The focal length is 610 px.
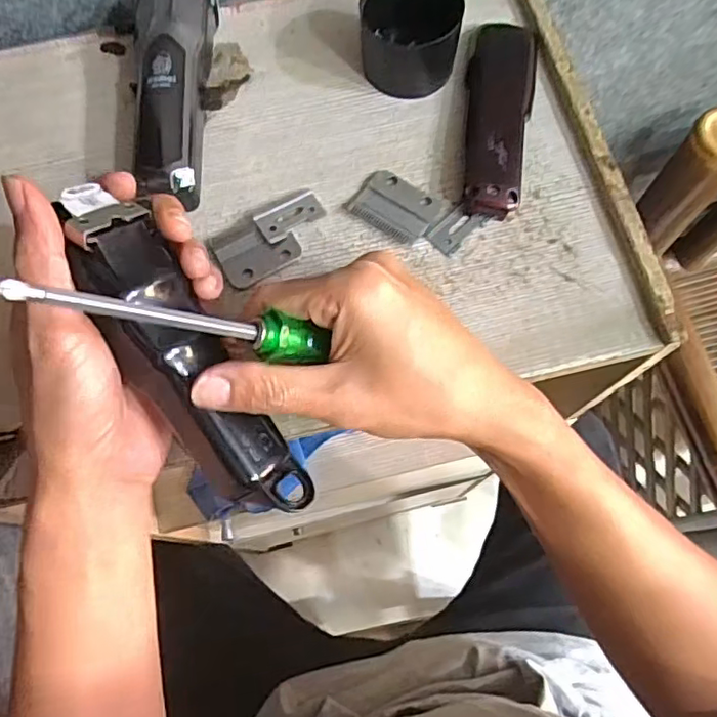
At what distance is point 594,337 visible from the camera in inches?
13.31

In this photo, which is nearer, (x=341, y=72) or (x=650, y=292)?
(x=650, y=292)

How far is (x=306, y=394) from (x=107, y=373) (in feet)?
0.29

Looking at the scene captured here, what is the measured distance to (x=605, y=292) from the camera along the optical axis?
0.34m

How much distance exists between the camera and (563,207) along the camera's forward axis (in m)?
0.36

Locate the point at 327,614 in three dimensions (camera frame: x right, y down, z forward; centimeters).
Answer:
(-5.8, 47.1, 112.0)

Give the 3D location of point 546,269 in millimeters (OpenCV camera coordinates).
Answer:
(109, -51, 352)

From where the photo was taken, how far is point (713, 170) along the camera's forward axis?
662 millimetres

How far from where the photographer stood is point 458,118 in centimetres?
38.2

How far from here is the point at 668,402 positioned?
0.86 meters

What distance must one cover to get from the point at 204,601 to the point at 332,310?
0.42m

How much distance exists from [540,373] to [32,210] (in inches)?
10.08

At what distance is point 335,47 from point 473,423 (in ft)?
0.90

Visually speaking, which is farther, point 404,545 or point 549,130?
point 404,545

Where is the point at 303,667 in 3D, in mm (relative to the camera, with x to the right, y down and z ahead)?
(-52, 291, 573)

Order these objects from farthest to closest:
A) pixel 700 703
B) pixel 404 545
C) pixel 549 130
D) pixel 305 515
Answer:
pixel 404 545 > pixel 305 515 > pixel 549 130 > pixel 700 703

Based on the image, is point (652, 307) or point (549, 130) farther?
point (549, 130)

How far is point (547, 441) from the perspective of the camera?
284mm

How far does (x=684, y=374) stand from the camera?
2.623ft

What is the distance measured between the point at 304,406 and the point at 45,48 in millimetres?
328

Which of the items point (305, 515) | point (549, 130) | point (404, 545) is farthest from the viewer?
point (404, 545)

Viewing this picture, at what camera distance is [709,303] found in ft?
3.04

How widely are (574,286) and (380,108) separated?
166mm
